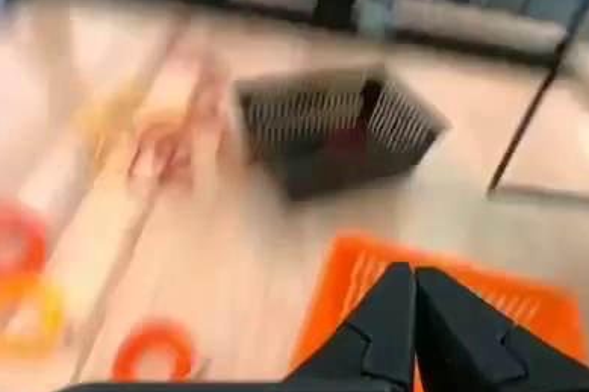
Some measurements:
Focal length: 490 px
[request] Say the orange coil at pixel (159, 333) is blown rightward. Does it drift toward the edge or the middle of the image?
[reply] the middle
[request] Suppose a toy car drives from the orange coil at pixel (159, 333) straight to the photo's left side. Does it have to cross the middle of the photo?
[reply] no
